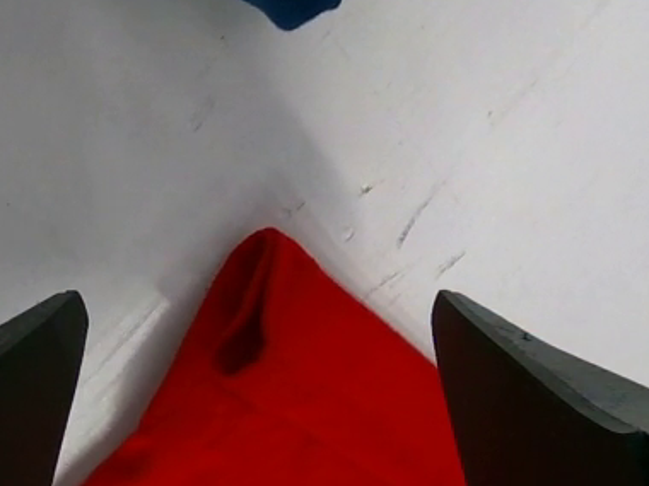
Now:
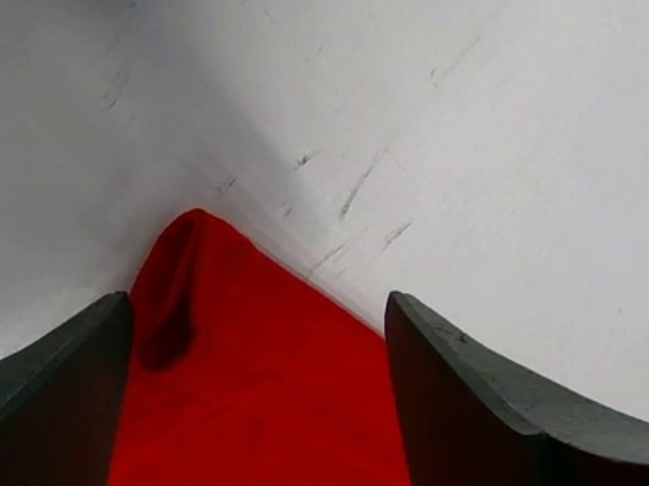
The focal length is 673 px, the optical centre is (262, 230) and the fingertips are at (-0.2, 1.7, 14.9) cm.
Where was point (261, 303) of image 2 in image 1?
[322, 321]
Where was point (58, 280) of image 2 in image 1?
[135, 291]
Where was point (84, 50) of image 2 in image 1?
[177, 77]
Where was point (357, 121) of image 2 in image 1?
[418, 155]
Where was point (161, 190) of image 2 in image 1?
[234, 210]
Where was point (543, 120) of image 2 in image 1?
[594, 161]
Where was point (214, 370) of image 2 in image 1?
[275, 382]
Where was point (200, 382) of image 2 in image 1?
[260, 392]
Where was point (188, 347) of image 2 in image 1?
[258, 355]
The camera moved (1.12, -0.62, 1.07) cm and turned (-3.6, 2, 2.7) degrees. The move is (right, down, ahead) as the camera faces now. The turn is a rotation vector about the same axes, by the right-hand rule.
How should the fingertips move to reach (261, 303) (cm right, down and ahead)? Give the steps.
Match in image 1: (322, 321)
Lens distortion: small
With the camera's turn undone = (322, 321) rotated by (3.6, -2, -2.7) degrees = (301, 276)
Parallax in x = 301 − 261 = 40 px
Pixels from centre = 301 − 262 = 39 px
Depth = (focal length × move right − pixels from centre × move ahead) / parallax = (673 × 1.12 − 39 × 1.07) / 40 = (753.76 − 41.73) / 40 = 712.03 / 40 = 17.8 cm
Right of the camera = (x − centre x) × depth / focal length = (261 − 262) × 17.8 / 673 = 0.0 cm
Down from the camera = (y − centre y) × depth / focal length = (303 − 230) × 17.8 / 673 = 1.9 cm
Offset = (right, down, depth) − fingertips = (0.0, 1.9, 17.8) − (-0.2, 1.7, 14.9) = (0.2, 0.2, 2.9) cm
If I closed now, would that point be between the fingertips? no
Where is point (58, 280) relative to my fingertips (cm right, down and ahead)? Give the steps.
Match in image 1: (135, 291)
Lens distortion: small
With the camera's turn undone = (135, 291) rotated by (3.6, -2, -2.7) degrees = (113, 255)
Parallax in x = 113 − 58 = 55 px
Pixels from centre = 113 − 262 = -149 px
Depth = (focal length × move right − pixels from centre × move ahead) / parallax = (673 × 1.12 − (-149) × 1.07) / 55 = (753.76 − (-159.43)) / 55 = 913.19 / 55 = 16.6 cm
Right of the camera = (x − centre x) × depth / focal length = (58 − 262) × 16.6 / 673 = -5.0 cm
Down from the camera = (y − centre y) × depth / focal length = (280 − 230) × 16.6 / 673 = 1.2 cm
Offset = (right, down, depth) − fingertips = (-5.0, 1.2, 16.6) − (-0.2, 1.7, 14.9) = (-4.8, -0.5, 1.7) cm
If I closed now, would that point be between the fingertips? maybe
